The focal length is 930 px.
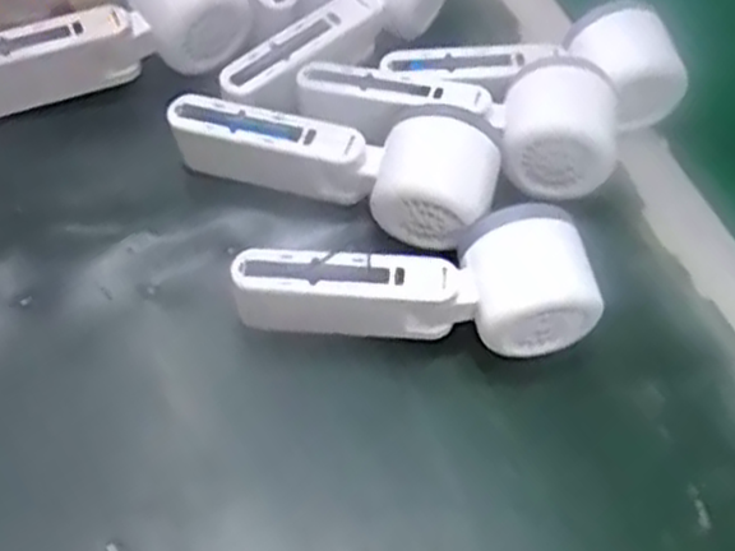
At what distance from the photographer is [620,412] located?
0.438 m

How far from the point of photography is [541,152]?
46.9 centimetres

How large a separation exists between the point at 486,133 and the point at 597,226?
0.077 m

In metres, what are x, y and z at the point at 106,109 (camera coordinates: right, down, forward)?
(-0.144, -0.092, 0.510)

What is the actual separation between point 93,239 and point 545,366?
229 millimetres

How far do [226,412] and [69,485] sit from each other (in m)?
0.074

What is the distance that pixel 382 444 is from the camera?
16.55 inches

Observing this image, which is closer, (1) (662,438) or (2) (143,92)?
(1) (662,438)

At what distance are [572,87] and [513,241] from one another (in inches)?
4.02

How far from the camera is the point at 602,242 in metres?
0.478

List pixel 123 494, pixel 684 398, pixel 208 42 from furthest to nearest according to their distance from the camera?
pixel 208 42 > pixel 684 398 > pixel 123 494

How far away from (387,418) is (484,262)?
0.278 ft

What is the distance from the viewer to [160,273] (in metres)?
0.444

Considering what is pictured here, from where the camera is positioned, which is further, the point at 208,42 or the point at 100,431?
the point at 208,42

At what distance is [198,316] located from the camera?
1.446 ft

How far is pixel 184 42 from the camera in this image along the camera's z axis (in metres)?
0.493

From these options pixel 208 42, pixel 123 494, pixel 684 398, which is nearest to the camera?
pixel 123 494

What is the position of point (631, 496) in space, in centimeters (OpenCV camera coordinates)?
(11.7, 9.9, 41.4)

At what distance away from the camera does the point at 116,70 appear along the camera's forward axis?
0.497 m

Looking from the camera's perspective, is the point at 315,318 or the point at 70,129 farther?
the point at 70,129

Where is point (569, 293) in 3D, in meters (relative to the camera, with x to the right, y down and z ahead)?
(0.089, 0.008, 0.412)

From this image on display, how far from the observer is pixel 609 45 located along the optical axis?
0.516 metres

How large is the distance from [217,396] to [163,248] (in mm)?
82
